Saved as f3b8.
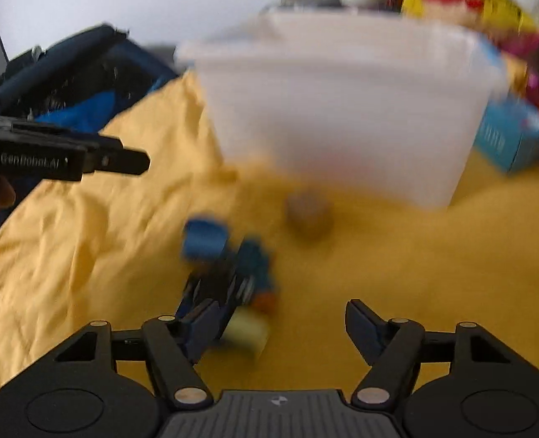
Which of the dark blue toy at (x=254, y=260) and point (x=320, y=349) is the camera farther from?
The dark blue toy at (x=254, y=260).
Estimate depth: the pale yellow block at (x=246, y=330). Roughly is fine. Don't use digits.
Eighteen centimetres.
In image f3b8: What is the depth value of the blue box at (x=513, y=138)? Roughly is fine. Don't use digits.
Twenty-six centimetres.
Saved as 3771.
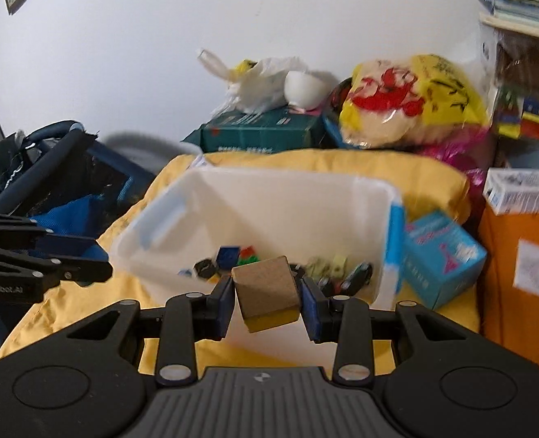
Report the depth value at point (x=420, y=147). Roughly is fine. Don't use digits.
Forty-six centimetres.
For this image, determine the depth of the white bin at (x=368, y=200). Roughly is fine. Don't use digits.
Thirty-two centimetres.
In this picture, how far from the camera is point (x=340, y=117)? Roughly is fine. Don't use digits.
Forty-seven centimetres.
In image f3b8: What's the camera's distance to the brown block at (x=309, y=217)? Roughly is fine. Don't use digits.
Twenty-four centimetres.
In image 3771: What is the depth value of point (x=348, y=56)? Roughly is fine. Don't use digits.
Sixty-one centimetres.
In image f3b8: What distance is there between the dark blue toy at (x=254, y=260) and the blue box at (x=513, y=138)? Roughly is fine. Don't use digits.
Thirty-one centimetres.
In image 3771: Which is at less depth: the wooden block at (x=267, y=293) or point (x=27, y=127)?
The wooden block at (x=267, y=293).
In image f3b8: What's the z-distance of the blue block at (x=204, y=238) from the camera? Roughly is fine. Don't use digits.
Twenty-three centimetres.
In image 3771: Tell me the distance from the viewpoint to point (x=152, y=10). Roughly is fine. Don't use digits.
Sixty-eight centimetres.
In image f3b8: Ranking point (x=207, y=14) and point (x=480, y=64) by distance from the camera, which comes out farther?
Point (x=207, y=14).
